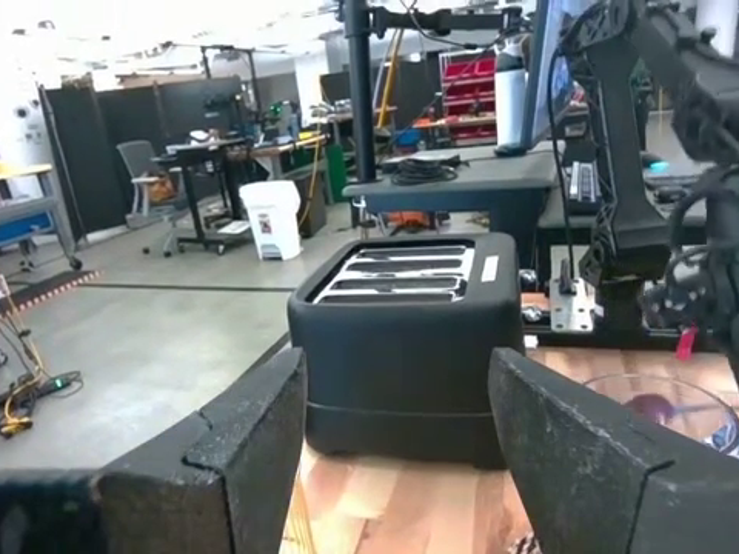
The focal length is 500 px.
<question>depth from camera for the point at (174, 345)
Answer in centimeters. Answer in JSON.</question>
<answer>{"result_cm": 276.8}</answer>
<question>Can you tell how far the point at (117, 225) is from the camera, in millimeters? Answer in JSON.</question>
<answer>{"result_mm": 5108}</answer>
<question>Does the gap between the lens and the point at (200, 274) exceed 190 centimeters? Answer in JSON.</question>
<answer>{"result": true}</answer>
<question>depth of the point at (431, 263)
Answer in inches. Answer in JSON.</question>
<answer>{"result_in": 21.9}</answer>
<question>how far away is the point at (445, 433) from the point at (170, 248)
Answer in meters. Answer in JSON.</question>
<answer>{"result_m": 4.605}</answer>
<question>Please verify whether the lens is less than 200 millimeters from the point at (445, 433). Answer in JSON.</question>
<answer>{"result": false}</answer>
